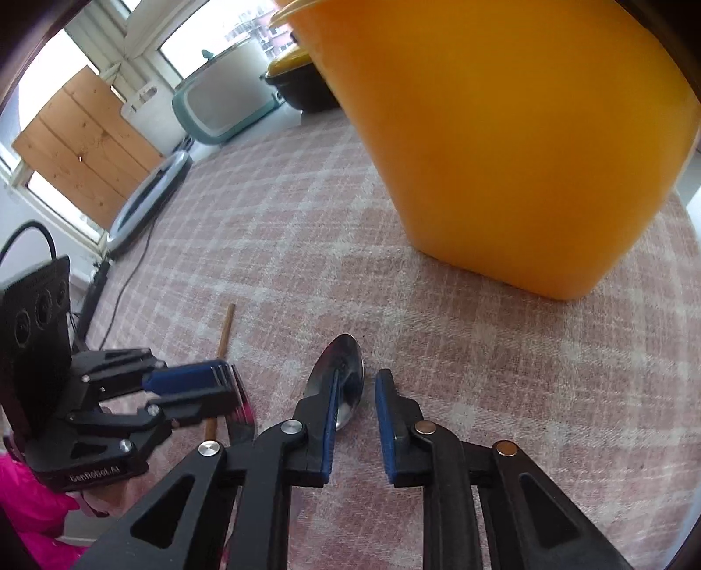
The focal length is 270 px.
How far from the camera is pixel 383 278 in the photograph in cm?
15.0

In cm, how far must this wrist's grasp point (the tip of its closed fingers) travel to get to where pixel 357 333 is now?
2.5

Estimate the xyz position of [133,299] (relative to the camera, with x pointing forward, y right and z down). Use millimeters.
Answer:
(269, -287, -8)

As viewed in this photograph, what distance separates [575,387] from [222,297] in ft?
0.77

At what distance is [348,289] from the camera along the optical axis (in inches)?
6.11

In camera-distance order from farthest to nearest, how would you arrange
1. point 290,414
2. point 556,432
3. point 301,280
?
point 301,280
point 290,414
point 556,432

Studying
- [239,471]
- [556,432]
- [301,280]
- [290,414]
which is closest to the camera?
[239,471]

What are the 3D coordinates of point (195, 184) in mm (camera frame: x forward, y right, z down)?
(330, -238, -183)

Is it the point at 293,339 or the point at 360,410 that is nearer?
the point at 360,410

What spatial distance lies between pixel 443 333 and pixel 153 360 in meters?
0.18

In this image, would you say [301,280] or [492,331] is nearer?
[492,331]

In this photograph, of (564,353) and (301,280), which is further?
(301,280)

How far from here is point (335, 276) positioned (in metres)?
0.16

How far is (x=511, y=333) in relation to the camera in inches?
4.44

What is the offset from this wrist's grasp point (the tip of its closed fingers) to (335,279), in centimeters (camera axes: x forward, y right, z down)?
(3.2, -1.1, -5.2)

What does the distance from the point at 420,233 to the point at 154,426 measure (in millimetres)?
164

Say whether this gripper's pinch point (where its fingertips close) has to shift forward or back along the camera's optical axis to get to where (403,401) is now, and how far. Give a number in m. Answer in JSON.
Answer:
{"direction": "back", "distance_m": 0.036}

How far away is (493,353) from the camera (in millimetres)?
113

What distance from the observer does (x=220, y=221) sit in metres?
0.24

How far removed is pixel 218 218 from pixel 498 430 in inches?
11.63

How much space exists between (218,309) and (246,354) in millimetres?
53

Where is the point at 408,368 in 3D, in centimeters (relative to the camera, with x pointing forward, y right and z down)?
(12.5, 2.7, 3.1)

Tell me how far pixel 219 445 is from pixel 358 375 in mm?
73

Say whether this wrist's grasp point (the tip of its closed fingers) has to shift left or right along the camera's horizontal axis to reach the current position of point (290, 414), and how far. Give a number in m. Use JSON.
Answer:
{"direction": "left", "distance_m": 0.035}

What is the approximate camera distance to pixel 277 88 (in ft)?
0.84

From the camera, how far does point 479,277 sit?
130mm

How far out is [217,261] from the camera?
21.6 cm
